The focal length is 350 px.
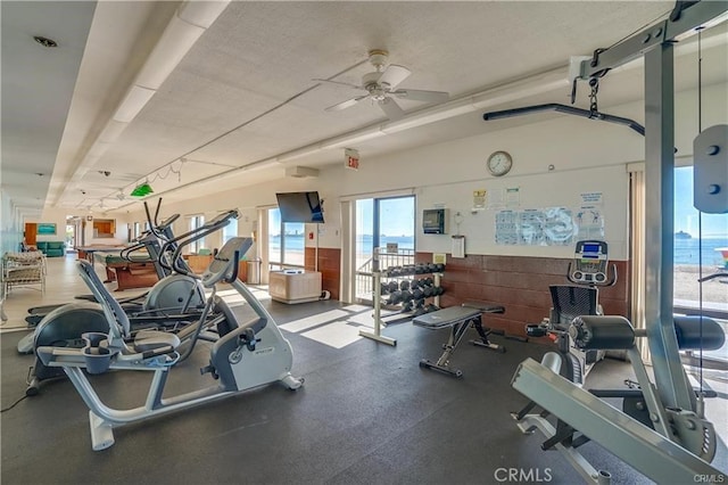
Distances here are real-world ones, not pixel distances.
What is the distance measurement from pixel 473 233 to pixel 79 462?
4.64 metres

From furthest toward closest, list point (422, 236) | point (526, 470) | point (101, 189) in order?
point (101, 189)
point (422, 236)
point (526, 470)

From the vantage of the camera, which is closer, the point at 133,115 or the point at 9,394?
the point at 9,394

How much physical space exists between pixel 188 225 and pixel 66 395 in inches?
451

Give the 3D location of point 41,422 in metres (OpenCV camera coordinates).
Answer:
(-2.34, 1.31, 2.51)

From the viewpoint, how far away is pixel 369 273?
4750 mm

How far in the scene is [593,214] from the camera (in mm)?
3986

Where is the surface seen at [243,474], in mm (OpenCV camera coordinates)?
(-684, 1320, 1969)

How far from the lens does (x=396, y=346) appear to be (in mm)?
4246

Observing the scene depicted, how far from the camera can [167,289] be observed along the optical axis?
443 cm

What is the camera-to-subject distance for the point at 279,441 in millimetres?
2279

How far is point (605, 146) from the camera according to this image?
386cm

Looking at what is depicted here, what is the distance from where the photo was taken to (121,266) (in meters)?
8.10

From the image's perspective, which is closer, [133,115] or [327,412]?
[327,412]

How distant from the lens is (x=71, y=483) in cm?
189

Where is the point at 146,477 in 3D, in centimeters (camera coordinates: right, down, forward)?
(-122, 132, 194)

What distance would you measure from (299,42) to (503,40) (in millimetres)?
1542

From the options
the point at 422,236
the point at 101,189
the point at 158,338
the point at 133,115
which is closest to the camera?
the point at 158,338

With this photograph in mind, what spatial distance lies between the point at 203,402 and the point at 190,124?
343cm

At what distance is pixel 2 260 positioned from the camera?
22.0ft

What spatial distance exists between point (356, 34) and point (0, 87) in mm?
2884

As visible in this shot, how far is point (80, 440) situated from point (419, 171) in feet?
16.4

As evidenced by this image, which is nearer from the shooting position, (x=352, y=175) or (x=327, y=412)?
(x=327, y=412)
